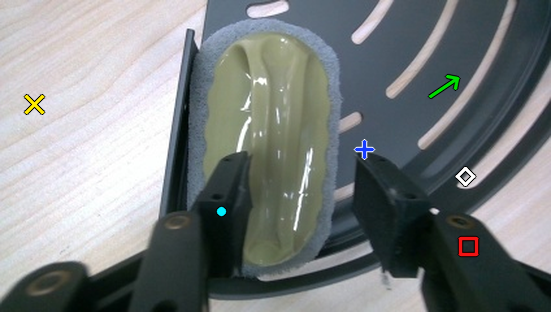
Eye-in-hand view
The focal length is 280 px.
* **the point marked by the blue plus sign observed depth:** 0.181 m.
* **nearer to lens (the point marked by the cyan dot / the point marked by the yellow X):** The point marked by the cyan dot.
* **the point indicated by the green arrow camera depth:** 0.184 m.
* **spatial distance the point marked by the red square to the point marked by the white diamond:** 0.148 m.
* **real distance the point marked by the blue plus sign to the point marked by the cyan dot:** 0.130 m.
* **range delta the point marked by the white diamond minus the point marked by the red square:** 0.122 m.
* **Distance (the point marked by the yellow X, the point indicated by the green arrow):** 0.255 m.
